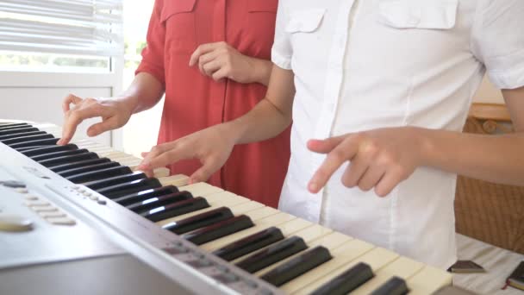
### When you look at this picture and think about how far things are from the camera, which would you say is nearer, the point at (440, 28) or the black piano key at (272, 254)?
the black piano key at (272, 254)

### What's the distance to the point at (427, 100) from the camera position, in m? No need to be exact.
about 0.89 meters

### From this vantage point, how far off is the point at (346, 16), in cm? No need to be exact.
about 94 centimeters

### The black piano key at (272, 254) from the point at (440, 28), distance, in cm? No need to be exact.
about 40 centimeters

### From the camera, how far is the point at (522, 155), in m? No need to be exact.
about 0.78 meters

